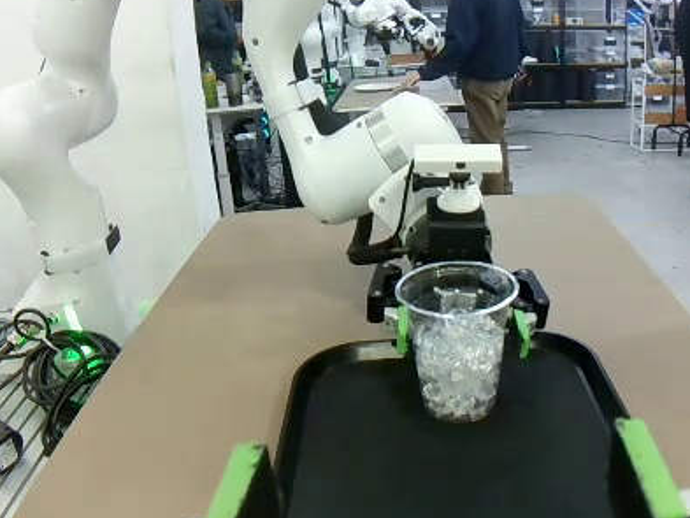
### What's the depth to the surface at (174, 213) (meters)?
1.97 m

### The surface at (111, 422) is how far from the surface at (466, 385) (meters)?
0.30 m

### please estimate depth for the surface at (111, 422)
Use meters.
0.51 m

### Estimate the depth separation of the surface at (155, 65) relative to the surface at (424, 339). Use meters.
1.34 m

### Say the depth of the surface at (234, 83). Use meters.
3.13 m

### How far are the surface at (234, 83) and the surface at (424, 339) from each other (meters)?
2.90 m

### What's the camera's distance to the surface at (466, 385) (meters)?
0.45 m

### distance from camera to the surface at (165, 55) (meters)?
1.78 m

